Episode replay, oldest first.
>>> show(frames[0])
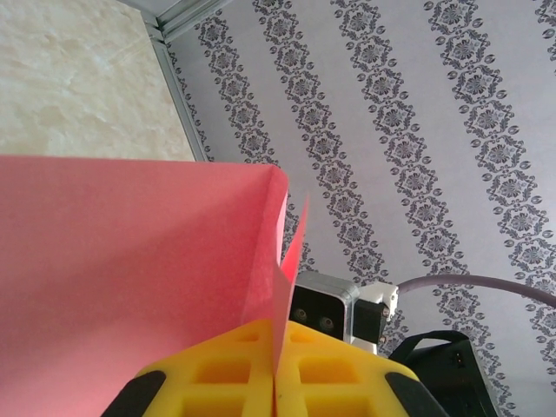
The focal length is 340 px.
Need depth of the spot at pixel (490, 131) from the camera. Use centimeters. 54.4cm
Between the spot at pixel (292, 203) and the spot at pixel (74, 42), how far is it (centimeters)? 43.9cm
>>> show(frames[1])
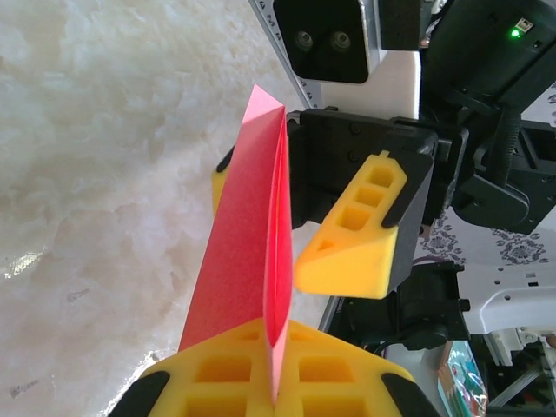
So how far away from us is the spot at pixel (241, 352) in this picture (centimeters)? 7.1cm
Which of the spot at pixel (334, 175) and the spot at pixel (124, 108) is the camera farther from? the spot at pixel (124, 108)
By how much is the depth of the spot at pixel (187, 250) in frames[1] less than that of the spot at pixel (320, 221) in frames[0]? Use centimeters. 39.0cm
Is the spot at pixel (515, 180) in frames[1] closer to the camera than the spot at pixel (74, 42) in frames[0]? yes
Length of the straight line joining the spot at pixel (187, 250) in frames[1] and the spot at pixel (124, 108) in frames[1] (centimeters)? 12.6cm
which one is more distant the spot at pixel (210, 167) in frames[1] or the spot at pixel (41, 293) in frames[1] the spot at pixel (210, 167) in frames[1]
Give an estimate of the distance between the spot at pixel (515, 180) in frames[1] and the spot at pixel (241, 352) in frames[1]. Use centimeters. 20.6cm
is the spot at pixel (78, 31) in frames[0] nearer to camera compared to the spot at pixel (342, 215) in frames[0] yes
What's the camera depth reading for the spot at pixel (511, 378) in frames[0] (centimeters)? 59.3cm
